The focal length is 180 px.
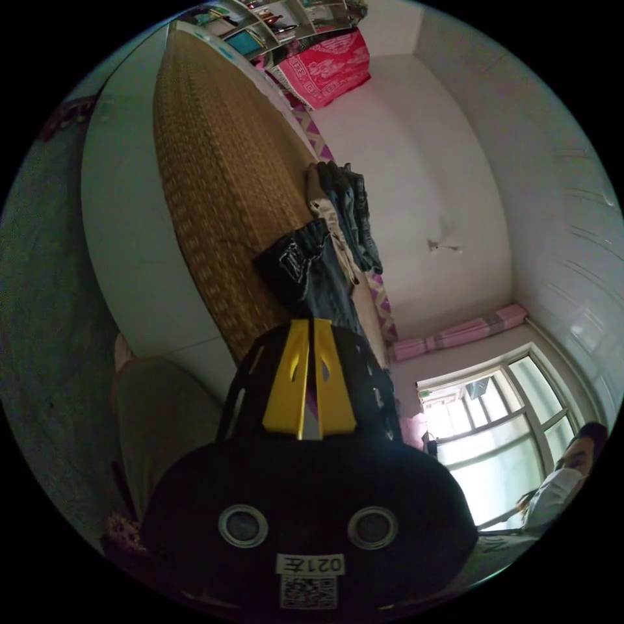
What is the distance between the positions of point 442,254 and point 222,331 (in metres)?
2.856

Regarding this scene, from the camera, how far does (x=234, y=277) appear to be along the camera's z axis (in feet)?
0.610

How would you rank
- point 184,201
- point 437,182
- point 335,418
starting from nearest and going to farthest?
point 335,418 → point 184,201 → point 437,182

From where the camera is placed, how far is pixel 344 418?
2.51 inches

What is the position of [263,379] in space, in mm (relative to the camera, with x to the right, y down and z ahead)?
(-23, 27, 77)

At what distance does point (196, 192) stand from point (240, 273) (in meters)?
0.110

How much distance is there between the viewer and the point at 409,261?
7.664 ft

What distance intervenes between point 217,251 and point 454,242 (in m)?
2.904

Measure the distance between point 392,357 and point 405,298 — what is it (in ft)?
3.055

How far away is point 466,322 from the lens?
2.357m

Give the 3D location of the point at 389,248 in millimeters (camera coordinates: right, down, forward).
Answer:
(1029, -977, 2329)

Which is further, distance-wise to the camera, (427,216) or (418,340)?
(418,340)

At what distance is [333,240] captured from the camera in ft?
2.042

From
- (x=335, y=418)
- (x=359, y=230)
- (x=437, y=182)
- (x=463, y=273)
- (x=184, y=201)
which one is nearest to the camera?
(x=335, y=418)

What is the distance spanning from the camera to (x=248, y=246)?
187 millimetres

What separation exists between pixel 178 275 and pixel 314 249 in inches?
8.86

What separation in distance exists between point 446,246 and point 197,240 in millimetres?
2867

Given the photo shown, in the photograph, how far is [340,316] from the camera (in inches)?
15.18

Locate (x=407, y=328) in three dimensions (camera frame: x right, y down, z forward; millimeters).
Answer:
(1523, 155, 2837)

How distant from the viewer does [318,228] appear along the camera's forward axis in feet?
1.412

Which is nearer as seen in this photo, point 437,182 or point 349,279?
point 349,279

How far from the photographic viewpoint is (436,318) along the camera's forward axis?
2607 mm

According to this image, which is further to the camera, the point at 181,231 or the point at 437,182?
the point at 437,182
